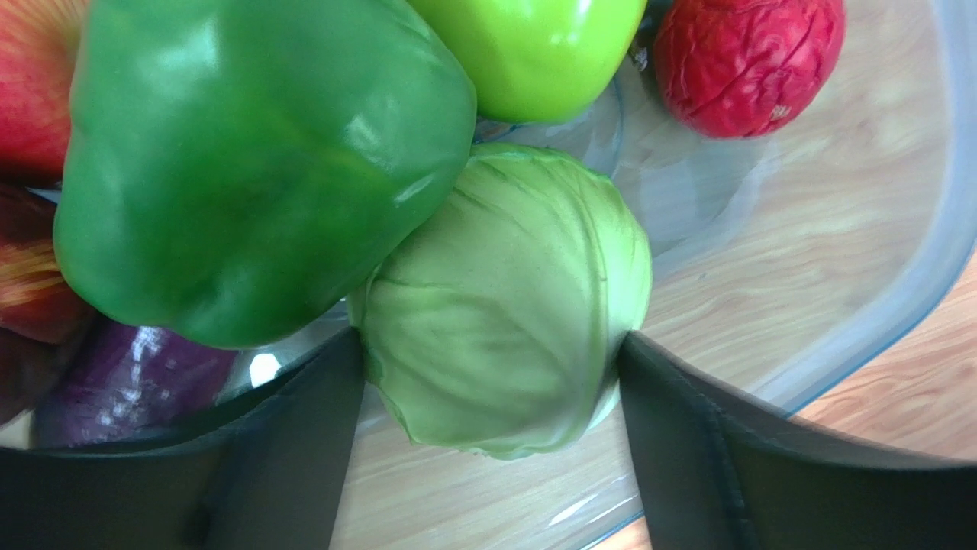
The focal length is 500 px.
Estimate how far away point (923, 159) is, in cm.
27.1
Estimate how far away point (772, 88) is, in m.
0.167
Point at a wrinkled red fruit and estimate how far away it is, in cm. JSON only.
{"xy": [745, 57], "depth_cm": 16.5}
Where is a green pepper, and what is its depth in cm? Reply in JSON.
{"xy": [253, 161], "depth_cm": 8.8}
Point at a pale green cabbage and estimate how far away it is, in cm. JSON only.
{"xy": [504, 309], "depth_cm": 12.1}
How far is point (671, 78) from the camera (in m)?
0.183
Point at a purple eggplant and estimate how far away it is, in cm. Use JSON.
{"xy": [126, 383], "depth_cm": 12.5}
